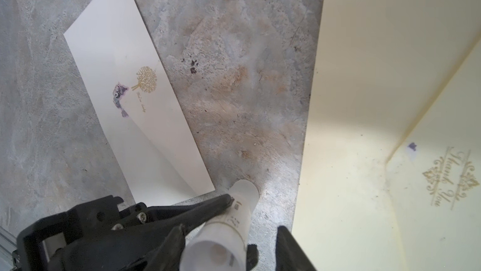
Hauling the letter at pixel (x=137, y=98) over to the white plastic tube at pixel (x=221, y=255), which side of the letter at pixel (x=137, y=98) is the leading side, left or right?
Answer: right
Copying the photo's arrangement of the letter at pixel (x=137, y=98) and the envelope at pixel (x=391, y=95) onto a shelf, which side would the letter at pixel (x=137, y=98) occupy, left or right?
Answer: left
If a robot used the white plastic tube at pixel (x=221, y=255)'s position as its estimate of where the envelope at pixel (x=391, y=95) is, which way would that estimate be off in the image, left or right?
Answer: left
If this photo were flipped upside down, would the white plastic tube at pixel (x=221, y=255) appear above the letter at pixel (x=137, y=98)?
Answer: yes
